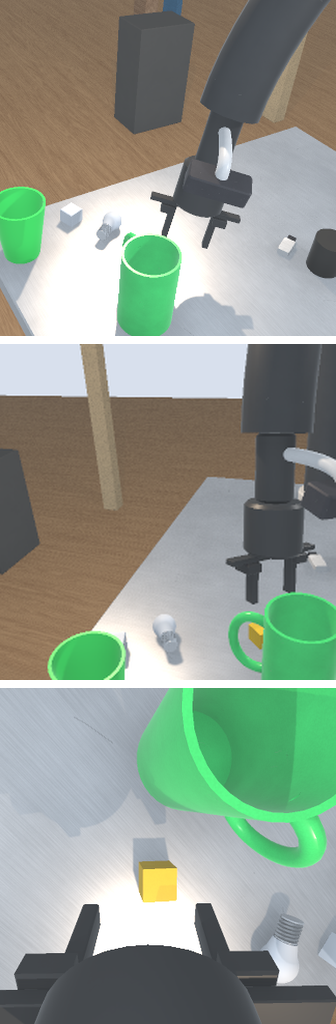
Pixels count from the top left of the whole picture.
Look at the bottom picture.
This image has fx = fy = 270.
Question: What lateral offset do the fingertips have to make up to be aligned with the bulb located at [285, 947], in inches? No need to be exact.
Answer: 4 inches right, more or less.

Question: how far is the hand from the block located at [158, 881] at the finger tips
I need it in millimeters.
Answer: Close to 37 millimeters.

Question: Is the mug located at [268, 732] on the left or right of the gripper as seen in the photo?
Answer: I'd say right.

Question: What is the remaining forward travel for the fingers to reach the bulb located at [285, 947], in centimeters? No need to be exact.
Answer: Looks like 4 centimeters.

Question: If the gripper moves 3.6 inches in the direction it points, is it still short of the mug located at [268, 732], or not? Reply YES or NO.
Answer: NO.

